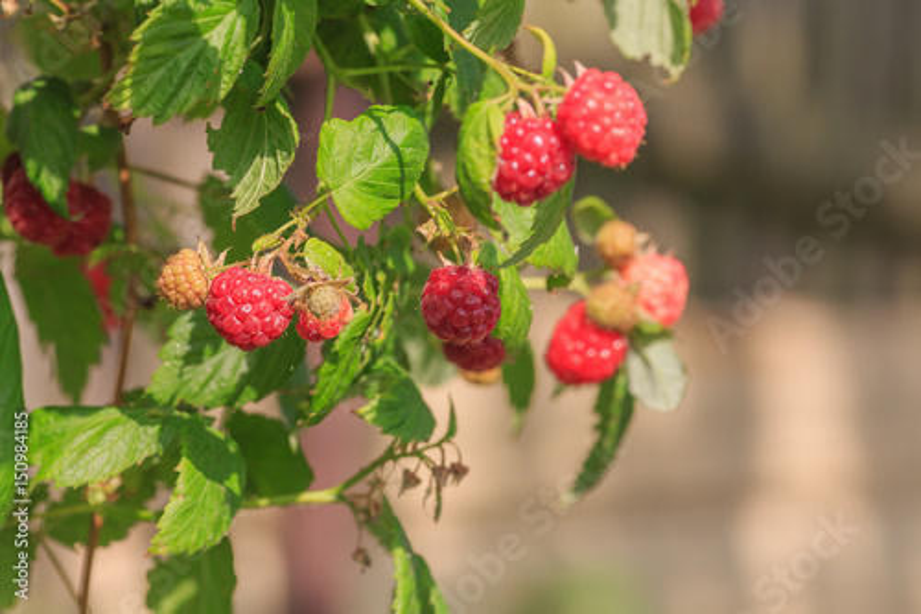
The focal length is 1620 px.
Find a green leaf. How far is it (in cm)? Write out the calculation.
Location: (218, 367)
Opposite edges: (153, 373), (303, 358)
Apparent span = √((303 - 153)² + (373 - 358)²) = 151 px
Real span ≈ 3.9 cm
Depth = focal length · real span / apparent span = 1620 · 3.9 / 151 = 41.8 cm
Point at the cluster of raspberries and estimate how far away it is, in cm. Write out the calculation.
Location: (251, 303)
Opposite edges: (157, 281), (347, 323)
Apparent span = √((347 - 157)² + (323 - 281)²) = 195 px
Real span ≈ 4.4 cm
Depth = focal length · real span / apparent span = 1620 · 4.4 / 195 = 36.6 cm
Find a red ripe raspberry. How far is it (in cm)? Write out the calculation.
Location: (603, 118)
Opposite edges: (582, 74), (625, 165)
Apparent span = √((625 - 582)² + (165 - 74)²) = 101 px
Real span ≈ 2.2 cm
Depth = focal length · real span / apparent span = 1620 · 2.2 / 101 = 35.3 cm
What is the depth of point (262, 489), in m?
0.457
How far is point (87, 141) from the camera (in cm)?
44.6
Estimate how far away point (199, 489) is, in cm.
39.5
